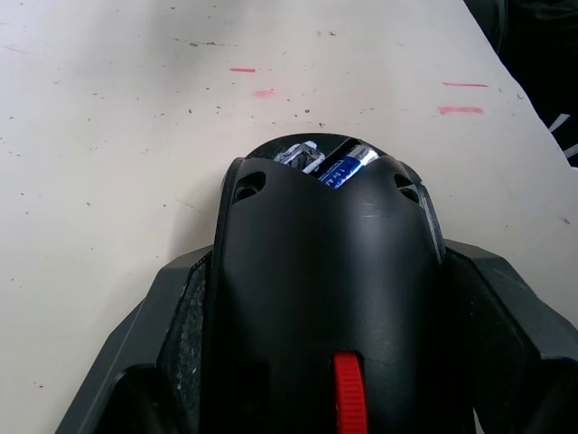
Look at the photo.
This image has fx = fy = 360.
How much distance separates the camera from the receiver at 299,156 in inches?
Somewhere near 4.3 inches.
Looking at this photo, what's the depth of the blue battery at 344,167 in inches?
I'd estimate 4.0 inches.
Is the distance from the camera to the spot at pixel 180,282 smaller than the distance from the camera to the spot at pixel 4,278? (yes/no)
yes
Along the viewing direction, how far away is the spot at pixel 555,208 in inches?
It's roughly 4.8 inches from the lens.
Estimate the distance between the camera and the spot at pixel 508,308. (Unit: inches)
The camera is 2.5 inches from the spot at pixel 508,308.
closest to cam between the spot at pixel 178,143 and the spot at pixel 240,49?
That's the spot at pixel 178,143.
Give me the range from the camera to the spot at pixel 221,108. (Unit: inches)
The spot at pixel 221,108 sits about 5.6 inches away.
